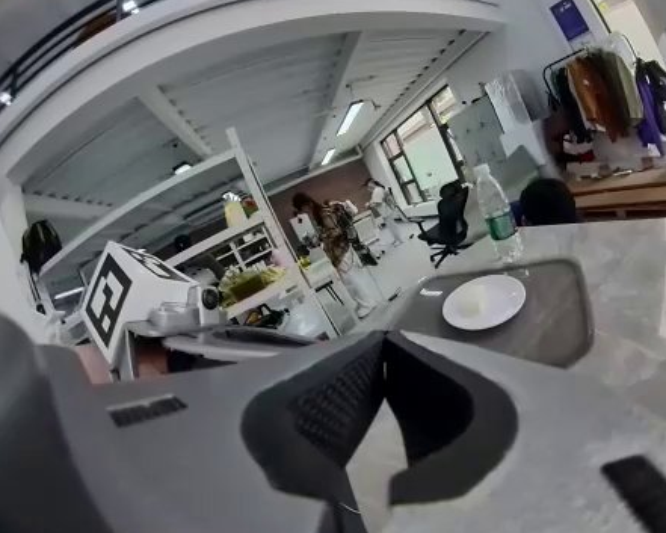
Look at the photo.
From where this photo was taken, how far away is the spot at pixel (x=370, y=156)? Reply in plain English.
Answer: It's about 4.91 meters away.
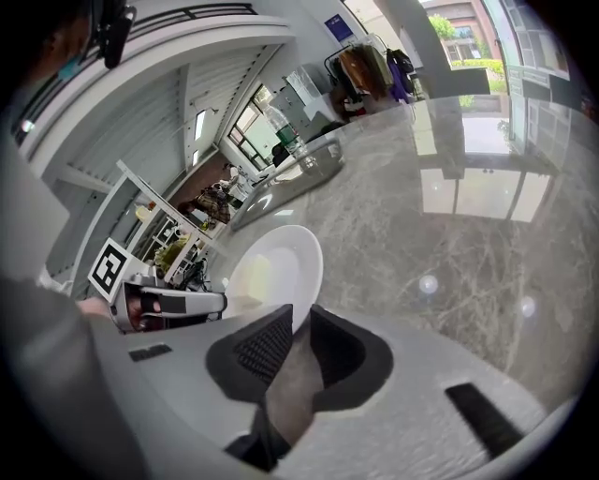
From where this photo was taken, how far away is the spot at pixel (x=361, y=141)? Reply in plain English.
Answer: It's about 0.27 meters away.
